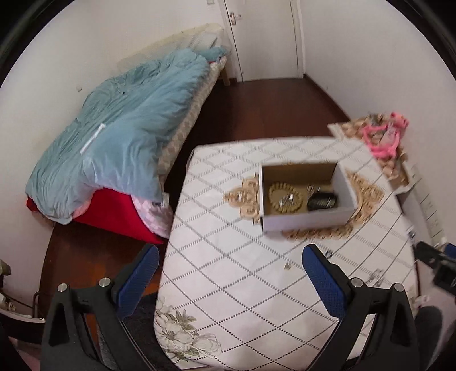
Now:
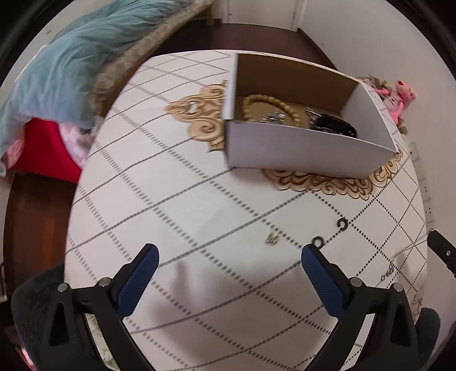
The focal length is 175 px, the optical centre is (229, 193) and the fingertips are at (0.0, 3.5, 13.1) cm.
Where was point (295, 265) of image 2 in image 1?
[302, 277]
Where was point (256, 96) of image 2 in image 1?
[276, 185]
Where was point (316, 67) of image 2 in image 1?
[308, 164]
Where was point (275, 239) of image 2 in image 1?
[289, 266]
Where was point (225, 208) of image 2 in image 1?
[263, 253]
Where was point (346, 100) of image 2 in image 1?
[332, 174]
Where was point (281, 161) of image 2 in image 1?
[290, 226]
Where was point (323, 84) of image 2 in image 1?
[314, 170]
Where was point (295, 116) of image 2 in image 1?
[299, 196]
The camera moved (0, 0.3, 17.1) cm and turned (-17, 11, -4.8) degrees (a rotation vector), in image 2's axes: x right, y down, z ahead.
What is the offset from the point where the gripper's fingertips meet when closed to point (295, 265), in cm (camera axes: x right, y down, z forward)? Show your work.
In image 1: (302, 277)
Lens distortion: too large to triangulate
Depth ~ 14.7 cm
Right of the camera ~ 6.2 cm
Down from the camera ~ 6.7 cm
From the fingertips = (right, down, depth) - fingertips = (6.2, 6.7, 14.7) - (0.0, 3.5, 13.1) = (6.2, 3.2, 1.6) cm
Is that point where the fingertips would close? no
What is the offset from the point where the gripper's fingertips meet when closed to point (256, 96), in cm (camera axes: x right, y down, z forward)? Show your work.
In image 1: (276, 185)
Lens distortion: too large to triangulate
Depth ~ 20.6 cm
Right of the camera ~ 3.7 cm
Down from the camera ~ -13.1 cm
From the fingertips = (right, down, depth) - fingertips = (3.7, -13.1, 20.6) - (0.0, 3.5, 13.1) = (3.7, -16.6, 7.5) cm
Is that point where the fingertips would close? no
